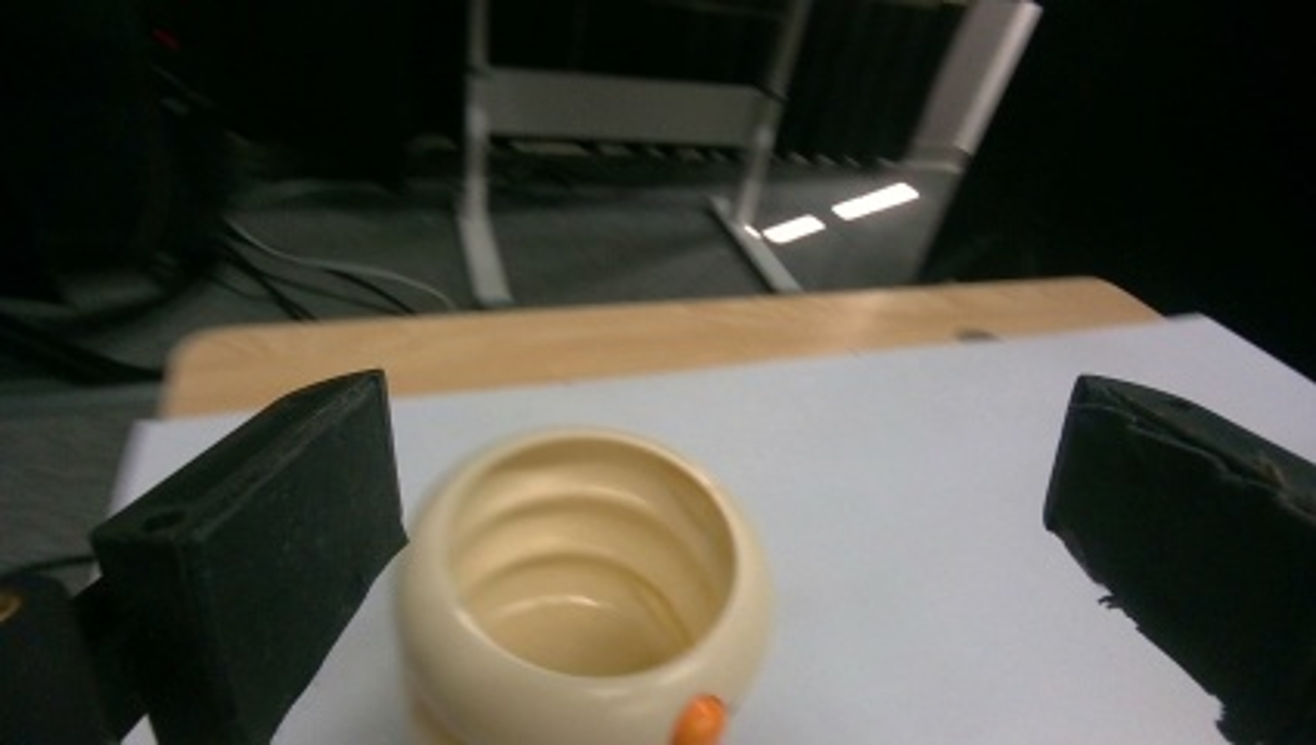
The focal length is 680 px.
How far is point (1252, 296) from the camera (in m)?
0.954
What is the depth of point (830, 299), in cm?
55.0
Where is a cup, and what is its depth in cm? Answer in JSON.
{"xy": [588, 594], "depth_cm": 26.4}
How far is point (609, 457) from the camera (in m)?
0.222
